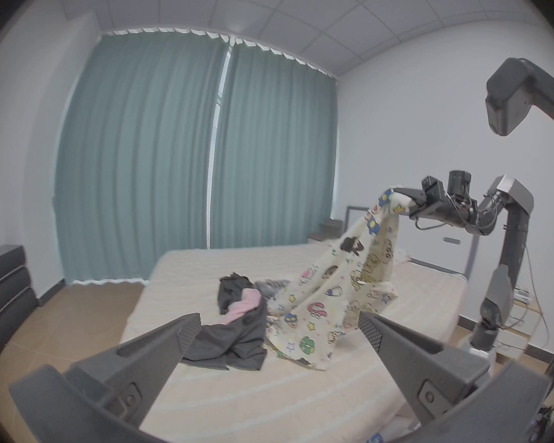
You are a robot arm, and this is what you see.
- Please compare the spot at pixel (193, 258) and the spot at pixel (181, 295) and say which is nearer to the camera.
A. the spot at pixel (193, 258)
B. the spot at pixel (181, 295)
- B. the spot at pixel (181, 295)
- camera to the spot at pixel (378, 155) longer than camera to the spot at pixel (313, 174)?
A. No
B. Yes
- A. No
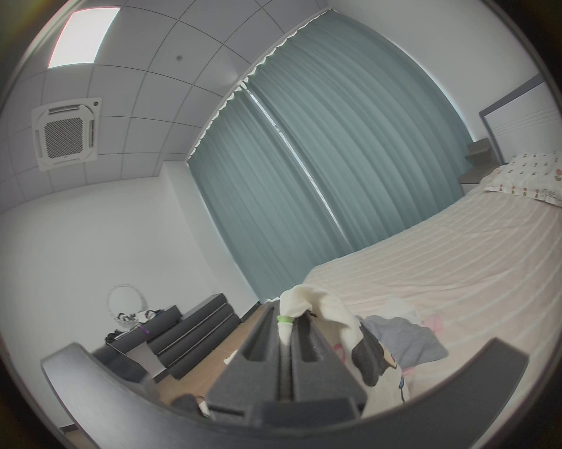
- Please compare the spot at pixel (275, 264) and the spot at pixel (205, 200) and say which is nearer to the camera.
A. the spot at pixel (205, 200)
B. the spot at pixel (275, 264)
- B. the spot at pixel (275, 264)
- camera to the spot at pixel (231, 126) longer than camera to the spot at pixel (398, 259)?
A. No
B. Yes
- B. Yes
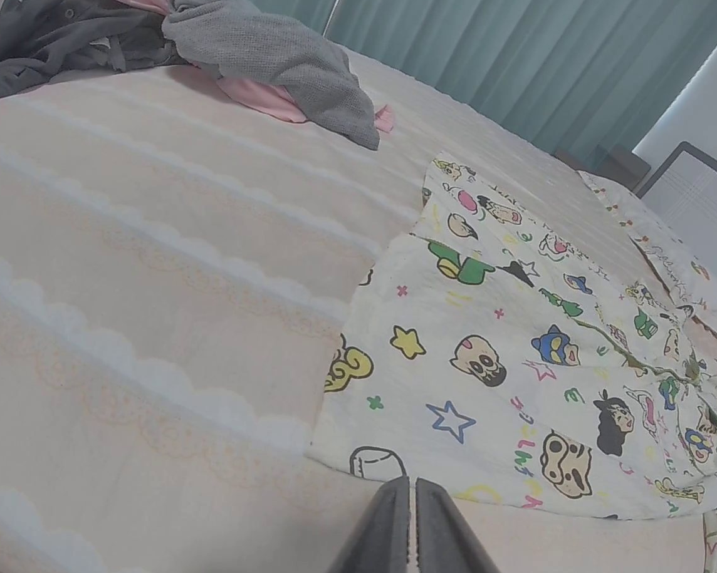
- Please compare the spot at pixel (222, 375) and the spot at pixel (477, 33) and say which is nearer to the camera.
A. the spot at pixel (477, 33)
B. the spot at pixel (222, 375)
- B. the spot at pixel (222, 375)
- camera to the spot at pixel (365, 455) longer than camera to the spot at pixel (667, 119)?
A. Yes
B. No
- B. No
